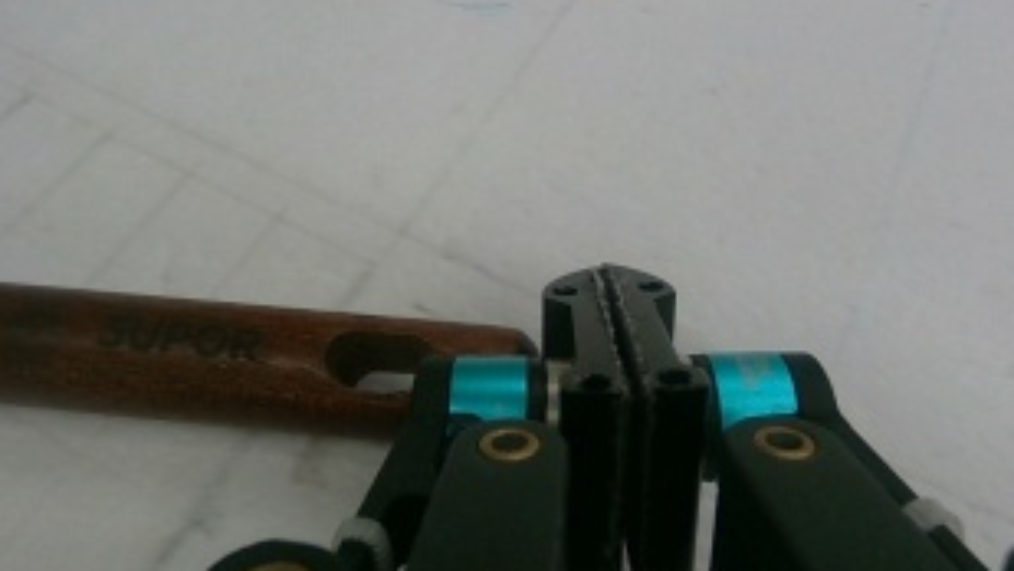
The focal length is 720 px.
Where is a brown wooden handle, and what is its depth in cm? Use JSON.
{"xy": [27, 346], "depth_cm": 10.3}
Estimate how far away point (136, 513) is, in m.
0.101
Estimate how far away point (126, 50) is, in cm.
14.2
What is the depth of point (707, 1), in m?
0.153
